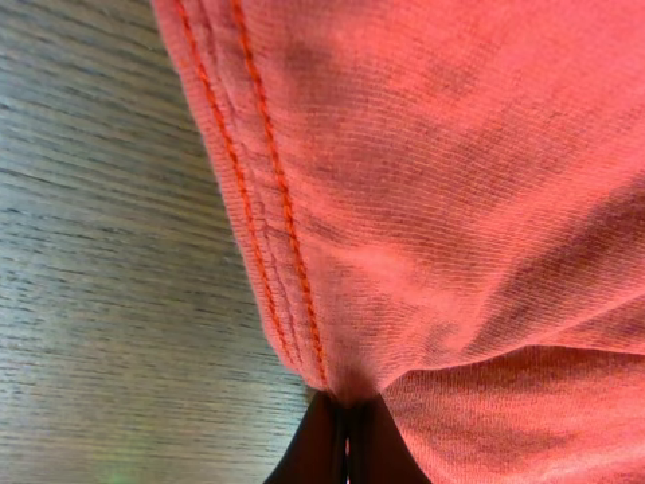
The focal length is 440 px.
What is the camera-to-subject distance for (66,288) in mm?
78

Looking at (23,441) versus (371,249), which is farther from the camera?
(23,441)

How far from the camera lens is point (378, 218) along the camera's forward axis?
7.2 centimetres

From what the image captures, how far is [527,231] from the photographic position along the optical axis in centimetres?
7.9

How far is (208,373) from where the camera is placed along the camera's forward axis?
0.308ft

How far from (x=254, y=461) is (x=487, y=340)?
0.069m

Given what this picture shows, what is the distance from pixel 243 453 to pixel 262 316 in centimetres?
5.0

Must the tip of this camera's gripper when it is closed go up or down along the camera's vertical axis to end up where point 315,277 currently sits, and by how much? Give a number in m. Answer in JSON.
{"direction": "up", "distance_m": 0.028}

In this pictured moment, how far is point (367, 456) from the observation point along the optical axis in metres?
0.061

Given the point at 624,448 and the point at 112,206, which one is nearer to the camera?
the point at 112,206

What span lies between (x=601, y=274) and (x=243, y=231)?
7.2cm

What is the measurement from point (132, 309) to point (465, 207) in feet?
0.205

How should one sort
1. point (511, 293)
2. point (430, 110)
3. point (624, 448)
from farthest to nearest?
point (624, 448) > point (511, 293) > point (430, 110)

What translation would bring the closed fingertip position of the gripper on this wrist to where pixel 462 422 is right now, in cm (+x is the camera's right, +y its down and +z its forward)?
(3.0, 1.2, 1.4)

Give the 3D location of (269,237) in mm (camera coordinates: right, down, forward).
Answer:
(-9, -1, 75)

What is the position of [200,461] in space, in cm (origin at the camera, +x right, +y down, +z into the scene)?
(-3.1, 5.6, 11.3)

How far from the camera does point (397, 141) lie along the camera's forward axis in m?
0.066

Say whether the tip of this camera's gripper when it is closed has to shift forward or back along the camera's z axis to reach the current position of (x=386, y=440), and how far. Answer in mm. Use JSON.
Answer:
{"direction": "back", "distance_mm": 31}

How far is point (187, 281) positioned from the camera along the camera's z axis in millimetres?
79

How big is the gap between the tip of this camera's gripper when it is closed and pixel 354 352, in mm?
13

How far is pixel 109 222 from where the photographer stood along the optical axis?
71 millimetres

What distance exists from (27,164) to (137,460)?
0.079 metres

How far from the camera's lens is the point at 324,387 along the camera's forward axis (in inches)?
3.57

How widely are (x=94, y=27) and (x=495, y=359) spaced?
98mm

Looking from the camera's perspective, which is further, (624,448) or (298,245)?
(624,448)

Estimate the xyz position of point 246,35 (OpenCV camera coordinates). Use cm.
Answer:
(-1.0, -2.7, 5.7)

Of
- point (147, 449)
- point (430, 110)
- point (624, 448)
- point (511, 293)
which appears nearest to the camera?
point (430, 110)
